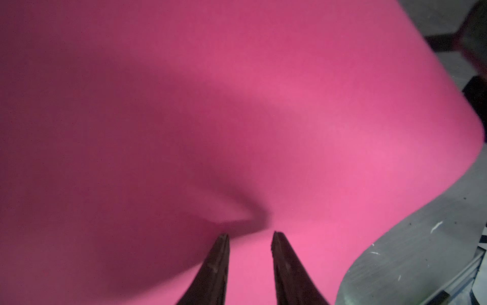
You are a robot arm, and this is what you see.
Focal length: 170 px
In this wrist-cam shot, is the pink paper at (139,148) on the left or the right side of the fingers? Left
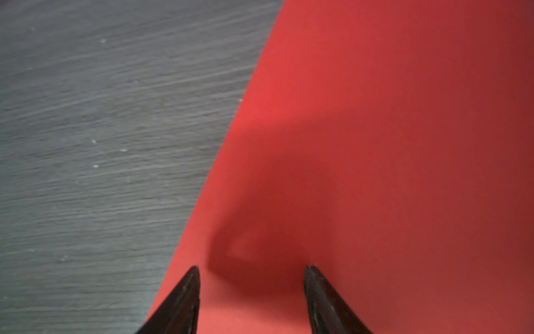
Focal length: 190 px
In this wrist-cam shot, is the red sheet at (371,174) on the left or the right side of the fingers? Right
